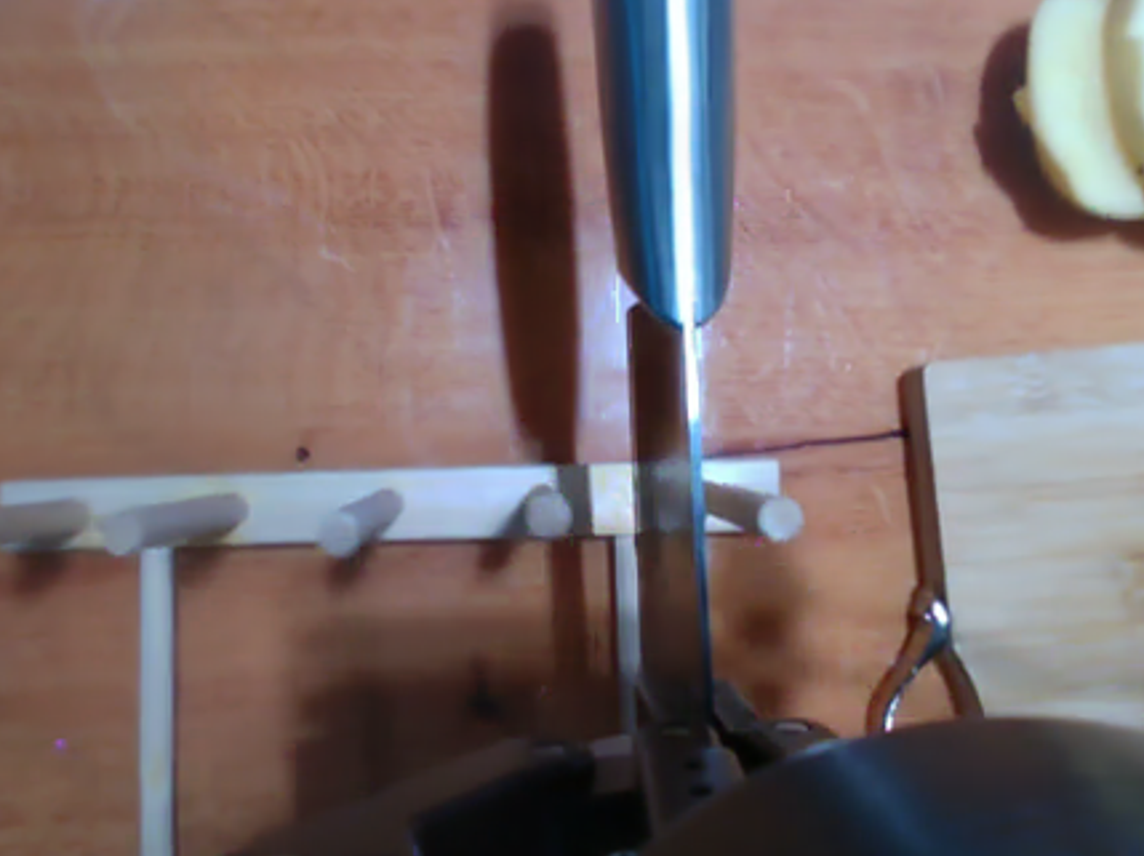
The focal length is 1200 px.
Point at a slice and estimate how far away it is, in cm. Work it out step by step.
Pixel: (1086, 161)
Opposite edges: (1027, 116), (1108, 101)
Apparent size = sqrt((1108 - 1027)^2 + (116 - 101)^2) = 82 px
True size: about 2.2 cm
Depth = focal length * true size / apparent size = 1200 * 2.2 / 82 = 32.2 cm
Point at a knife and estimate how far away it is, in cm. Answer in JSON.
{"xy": [670, 145], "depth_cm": 17.4}
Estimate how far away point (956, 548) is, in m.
0.322
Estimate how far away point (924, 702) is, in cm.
33.4
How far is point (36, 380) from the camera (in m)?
0.349
